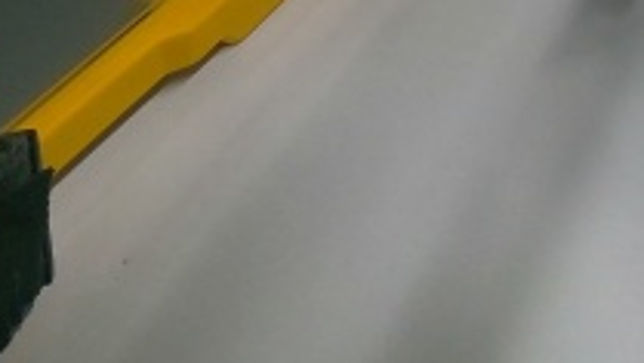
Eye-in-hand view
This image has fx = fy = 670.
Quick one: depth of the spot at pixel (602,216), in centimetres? 19.8cm
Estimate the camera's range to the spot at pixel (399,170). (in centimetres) 20.4cm
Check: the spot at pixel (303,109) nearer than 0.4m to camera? Yes
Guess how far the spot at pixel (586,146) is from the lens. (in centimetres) 21.5cm
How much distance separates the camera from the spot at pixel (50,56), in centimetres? 17.1cm
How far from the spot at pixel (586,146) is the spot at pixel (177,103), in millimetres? 133mm
